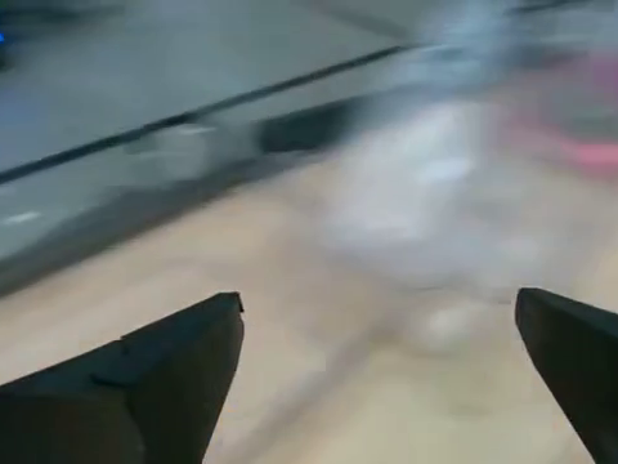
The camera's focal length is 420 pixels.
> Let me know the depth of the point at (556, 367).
The depth is 7.6 centimetres.
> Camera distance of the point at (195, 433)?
Around 7.5 centimetres.
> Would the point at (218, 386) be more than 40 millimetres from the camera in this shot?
yes
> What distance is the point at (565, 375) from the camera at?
Close to 7.3 centimetres.
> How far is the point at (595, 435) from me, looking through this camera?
Roughly 6.5 centimetres.
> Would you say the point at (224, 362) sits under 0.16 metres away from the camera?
yes
